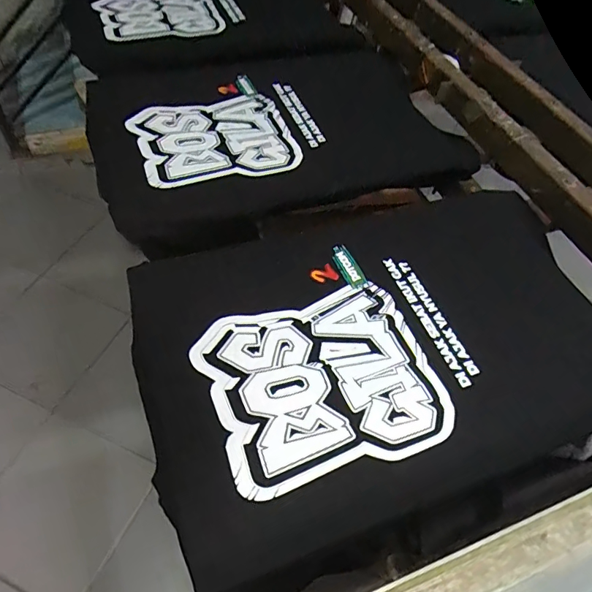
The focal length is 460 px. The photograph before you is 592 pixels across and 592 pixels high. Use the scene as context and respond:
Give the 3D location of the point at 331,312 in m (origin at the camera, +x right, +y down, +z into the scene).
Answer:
(0.046, 0.022, 0.601)

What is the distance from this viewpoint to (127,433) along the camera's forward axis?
1.438 m

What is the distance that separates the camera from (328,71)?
2.825 feet

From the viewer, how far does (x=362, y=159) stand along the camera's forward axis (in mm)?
806

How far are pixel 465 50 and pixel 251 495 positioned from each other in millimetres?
977

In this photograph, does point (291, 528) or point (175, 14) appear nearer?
point (291, 528)

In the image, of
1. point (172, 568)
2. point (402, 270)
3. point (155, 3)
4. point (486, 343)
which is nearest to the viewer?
point (486, 343)

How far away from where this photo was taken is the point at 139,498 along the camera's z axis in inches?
52.56

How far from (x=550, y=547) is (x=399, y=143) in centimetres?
64.8

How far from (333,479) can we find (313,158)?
529 mm

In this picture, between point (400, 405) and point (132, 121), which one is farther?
point (132, 121)

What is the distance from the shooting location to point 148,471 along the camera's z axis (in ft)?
4.570

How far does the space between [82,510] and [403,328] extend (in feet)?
3.760

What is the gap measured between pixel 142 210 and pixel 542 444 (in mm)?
638

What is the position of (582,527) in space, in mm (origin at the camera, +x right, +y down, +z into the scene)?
(278, 224, 445)

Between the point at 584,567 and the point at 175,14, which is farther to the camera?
the point at 175,14

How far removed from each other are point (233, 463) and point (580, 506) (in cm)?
35.1

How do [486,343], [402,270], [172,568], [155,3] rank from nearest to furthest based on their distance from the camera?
[486,343] < [402,270] < [155,3] < [172,568]

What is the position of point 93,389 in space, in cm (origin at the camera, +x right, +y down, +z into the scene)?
(-65.9, 30.4, 149.6)

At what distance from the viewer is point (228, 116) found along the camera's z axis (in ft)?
2.710

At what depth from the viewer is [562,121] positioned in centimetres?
85.4

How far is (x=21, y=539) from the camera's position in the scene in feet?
3.966

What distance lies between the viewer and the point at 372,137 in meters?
0.804
